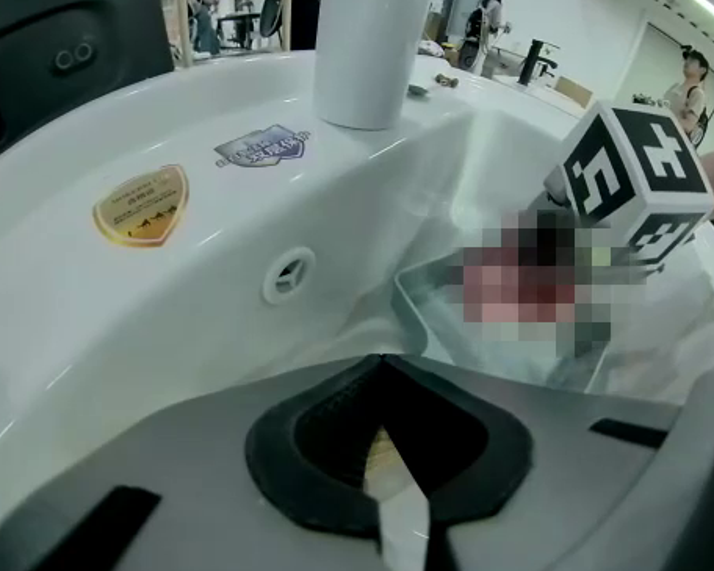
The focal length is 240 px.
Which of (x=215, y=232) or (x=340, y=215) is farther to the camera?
(x=340, y=215)

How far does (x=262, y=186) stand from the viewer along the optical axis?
0.081m

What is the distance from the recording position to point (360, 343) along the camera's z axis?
18.9 centimetres

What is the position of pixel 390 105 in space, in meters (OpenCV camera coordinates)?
(0.017, -0.096, 0.102)

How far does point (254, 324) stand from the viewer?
0.327 ft

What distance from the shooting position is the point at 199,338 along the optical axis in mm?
79

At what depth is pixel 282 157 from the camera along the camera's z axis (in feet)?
0.296

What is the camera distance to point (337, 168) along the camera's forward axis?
91mm

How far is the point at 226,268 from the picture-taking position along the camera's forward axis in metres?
0.074

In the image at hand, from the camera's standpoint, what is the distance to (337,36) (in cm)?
7.3

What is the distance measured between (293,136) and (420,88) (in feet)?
0.467

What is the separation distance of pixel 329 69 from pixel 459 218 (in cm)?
23.5

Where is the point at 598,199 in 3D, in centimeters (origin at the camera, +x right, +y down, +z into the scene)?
(13.9, -4.3, 8.9)

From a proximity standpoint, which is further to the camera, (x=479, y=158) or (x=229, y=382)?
(x=479, y=158)

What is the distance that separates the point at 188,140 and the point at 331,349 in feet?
0.521

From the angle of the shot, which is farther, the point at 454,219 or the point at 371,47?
the point at 454,219

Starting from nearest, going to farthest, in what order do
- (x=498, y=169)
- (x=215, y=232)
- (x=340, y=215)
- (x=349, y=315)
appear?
(x=215, y=232) → (x=340, y=215) → (x=349, y=315) → (x=498, y=169)

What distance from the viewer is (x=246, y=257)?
0.078 meters

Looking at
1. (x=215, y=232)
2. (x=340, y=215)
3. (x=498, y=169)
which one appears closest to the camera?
(x=215, y=232)

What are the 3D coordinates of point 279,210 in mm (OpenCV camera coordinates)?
(-28, -26, 80)

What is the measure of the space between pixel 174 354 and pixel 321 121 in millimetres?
127

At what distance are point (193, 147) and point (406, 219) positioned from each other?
0.474ft

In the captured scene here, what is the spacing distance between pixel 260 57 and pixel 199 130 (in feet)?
0.213
